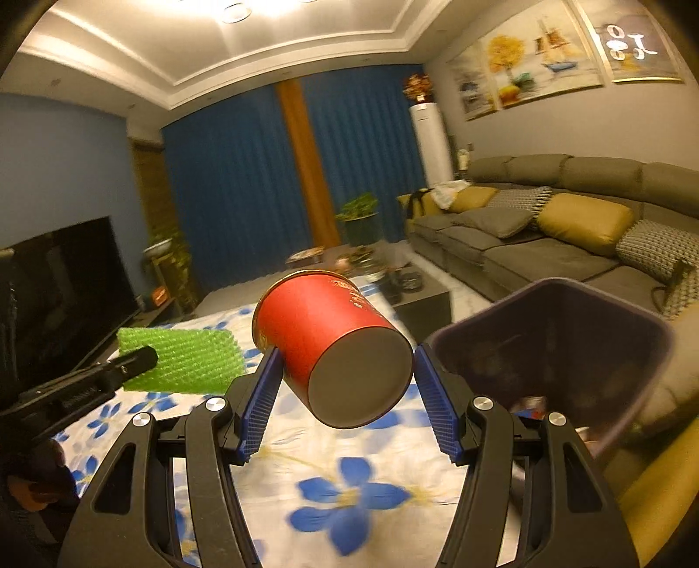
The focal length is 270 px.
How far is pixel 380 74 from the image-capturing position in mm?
2749

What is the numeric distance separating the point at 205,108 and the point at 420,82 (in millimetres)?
2789

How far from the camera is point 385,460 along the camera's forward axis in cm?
21.2

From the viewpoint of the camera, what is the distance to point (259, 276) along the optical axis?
11.261 feet

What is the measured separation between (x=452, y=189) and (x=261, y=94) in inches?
103.12

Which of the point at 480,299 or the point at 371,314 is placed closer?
the point at 371,314

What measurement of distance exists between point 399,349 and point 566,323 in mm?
346

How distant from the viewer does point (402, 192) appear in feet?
10.907

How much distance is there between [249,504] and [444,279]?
6.788ft

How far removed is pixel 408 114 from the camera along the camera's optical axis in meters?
2.979

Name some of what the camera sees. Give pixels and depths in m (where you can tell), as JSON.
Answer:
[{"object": "bin", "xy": [612, 315]}, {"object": "red paper cup", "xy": [323, 328], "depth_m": 0.102}, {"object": "dark TV", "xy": [66, 271]}]

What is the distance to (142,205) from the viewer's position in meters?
2.219

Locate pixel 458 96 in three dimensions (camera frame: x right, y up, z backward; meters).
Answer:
(1.287, 2.196, -2.376)

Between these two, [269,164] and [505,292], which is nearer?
[505,292]

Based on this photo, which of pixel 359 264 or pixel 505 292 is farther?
pixel 505 292

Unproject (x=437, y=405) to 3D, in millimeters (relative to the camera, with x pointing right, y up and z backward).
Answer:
(29, -39, -78)

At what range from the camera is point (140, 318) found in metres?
1.701

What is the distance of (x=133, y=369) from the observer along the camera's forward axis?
0.131m
